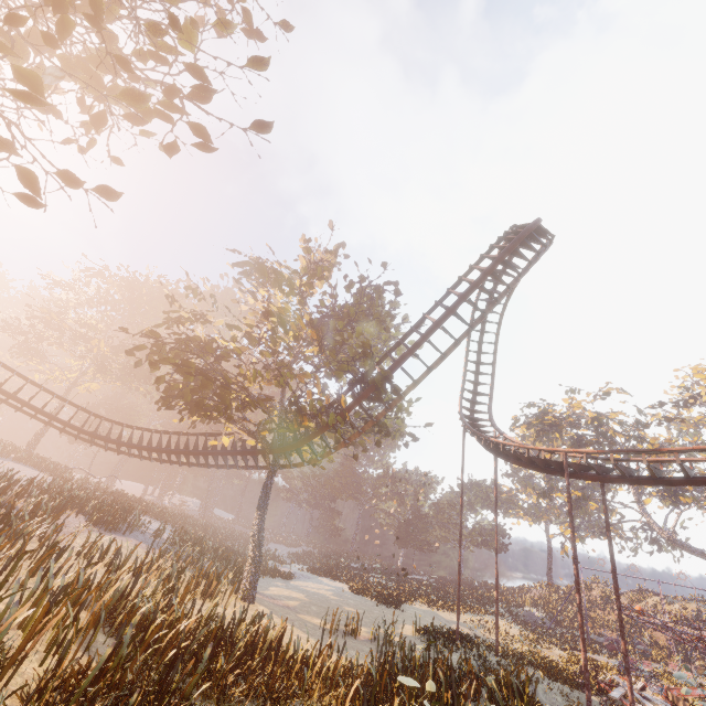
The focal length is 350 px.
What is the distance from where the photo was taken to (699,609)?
116 ft

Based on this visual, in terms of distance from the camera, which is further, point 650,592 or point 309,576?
point 650,592

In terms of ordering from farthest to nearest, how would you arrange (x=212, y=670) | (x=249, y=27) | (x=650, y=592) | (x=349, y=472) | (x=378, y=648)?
1. (x=349, y=472)
2. (x=650, y=592)
3. (x=378, y=648)
4. (x=249, y=27)
5. (x=212, y=670)

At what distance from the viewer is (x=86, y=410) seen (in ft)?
85.8

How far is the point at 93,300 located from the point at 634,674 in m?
55.5

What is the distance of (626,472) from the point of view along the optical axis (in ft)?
44.2

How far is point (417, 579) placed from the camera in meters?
44.6

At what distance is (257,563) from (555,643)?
24558mm

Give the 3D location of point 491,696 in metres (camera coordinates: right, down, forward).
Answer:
(4.20, 10.42, 10.70)

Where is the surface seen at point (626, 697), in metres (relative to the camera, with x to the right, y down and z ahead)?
(13.02, 16.43, 16.83)

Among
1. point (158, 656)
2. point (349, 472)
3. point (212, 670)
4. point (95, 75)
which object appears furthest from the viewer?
point (349, 472)

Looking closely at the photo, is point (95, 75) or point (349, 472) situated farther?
point (349, 472)

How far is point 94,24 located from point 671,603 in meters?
59.6

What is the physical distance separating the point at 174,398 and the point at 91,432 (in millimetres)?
13336

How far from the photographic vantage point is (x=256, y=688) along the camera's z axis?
333 inches

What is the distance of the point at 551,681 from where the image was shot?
16438 millimetres

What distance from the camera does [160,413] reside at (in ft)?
244

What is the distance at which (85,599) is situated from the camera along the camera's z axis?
6.73 meters

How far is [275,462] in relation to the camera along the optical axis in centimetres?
1978

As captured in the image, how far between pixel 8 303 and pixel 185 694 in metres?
79.8

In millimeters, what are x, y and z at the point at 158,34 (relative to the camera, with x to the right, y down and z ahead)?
(-2409, -3937, 4367)

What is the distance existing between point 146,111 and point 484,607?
1605 inches

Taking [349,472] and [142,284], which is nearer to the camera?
[142,284]
